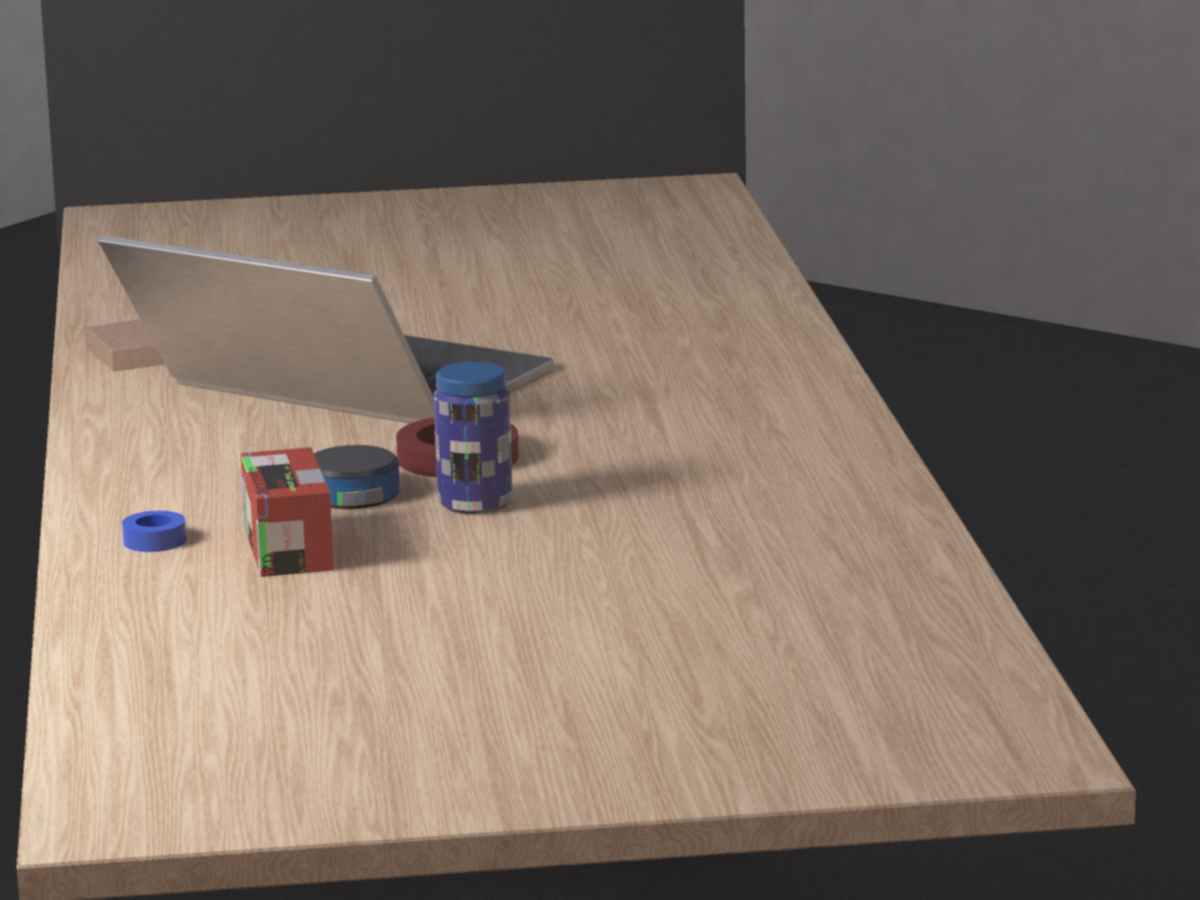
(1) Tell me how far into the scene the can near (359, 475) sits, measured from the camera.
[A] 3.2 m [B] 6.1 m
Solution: [A]
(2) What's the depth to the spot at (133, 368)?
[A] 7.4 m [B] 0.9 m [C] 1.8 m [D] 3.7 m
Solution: [D]
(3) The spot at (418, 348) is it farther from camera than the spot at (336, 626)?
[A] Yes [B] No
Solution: [A]
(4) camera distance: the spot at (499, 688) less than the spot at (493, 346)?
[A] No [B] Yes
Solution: [B]
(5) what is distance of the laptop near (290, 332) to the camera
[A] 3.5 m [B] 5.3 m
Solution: [A]
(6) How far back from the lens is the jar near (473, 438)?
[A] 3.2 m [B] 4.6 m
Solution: [A]
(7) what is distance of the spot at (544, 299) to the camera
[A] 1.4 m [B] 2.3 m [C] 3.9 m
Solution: [C]
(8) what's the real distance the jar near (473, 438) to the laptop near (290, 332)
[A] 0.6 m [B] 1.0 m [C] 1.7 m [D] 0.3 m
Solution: [D]
